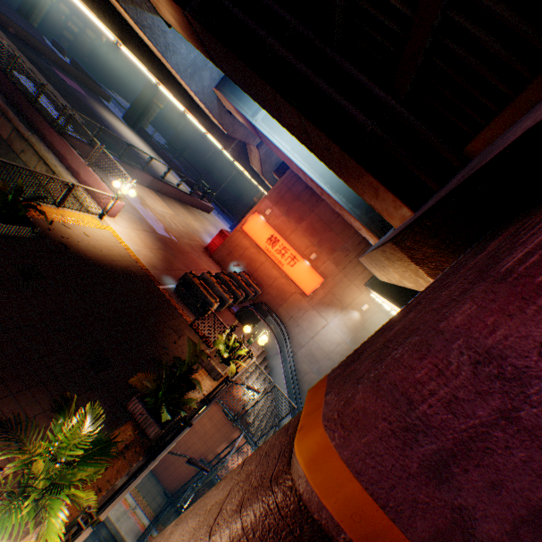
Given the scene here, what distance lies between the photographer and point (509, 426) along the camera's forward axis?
177 cm

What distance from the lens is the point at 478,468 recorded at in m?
1.81

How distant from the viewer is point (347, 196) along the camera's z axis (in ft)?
37.0

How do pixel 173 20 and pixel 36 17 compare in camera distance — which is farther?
pixel 36 17

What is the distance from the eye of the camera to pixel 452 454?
6.07 feet

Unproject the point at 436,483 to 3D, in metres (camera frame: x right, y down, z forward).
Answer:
(1.08, 1.39, 1.87)

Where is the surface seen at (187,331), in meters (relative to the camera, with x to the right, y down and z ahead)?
(-3.32, 2.40, 11.20)

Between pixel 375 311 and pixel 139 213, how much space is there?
1573 centimetres

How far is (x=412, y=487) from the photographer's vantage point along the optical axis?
190cm

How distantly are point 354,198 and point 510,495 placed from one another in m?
10.5

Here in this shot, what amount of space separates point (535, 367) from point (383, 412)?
95 cm

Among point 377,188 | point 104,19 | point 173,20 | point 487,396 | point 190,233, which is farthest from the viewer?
point 190,233

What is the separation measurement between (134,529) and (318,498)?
1281cm

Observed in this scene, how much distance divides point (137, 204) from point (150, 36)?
10323 mm

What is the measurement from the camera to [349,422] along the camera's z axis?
2.12 m

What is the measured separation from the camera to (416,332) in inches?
88.4

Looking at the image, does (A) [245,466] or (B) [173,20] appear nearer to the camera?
(A) [245,466]

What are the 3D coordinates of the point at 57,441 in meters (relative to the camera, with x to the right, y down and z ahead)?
(-2.72, 2.17, 3.56)

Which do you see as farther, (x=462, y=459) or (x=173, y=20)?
(x=173, y=20)

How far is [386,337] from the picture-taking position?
2714mm

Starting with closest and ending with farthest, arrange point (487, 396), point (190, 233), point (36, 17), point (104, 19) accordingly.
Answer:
1. point (487, 396)
2. point (104, 19)
3. point (190, 233)
4. point (36, 17)

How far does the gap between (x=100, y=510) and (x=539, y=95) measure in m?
9.31

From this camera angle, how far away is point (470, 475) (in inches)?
71.8
